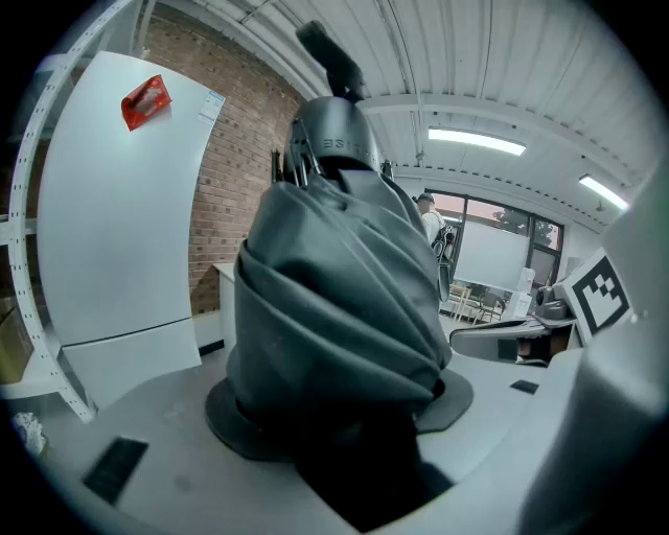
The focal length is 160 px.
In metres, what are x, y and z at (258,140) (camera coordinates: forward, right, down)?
(1.008, -0.637, -1.023)

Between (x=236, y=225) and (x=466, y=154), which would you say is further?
(x=466, y=154)

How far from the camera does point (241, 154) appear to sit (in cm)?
94.0

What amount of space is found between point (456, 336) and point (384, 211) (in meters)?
0.169

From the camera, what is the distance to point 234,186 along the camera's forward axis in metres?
0.987

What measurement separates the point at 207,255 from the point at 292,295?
1261 millimetres

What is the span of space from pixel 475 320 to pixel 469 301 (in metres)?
0.406

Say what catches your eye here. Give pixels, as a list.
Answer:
- folded dark grey umbrella (335, 294)

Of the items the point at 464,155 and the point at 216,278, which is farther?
the point at 464,155

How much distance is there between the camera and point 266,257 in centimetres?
7.4

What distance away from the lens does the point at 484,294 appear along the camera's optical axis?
8.768 feet

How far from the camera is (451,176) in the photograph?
8.512 ft

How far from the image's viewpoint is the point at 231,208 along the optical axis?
1017 millimetres

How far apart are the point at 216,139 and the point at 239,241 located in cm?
78.1

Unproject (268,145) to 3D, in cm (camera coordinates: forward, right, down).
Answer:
(109.7, -58.9, -103.1)

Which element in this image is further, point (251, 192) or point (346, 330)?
point (251, 192)

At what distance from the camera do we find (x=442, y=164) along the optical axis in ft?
8.130

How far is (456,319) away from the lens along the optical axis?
9.001 ft
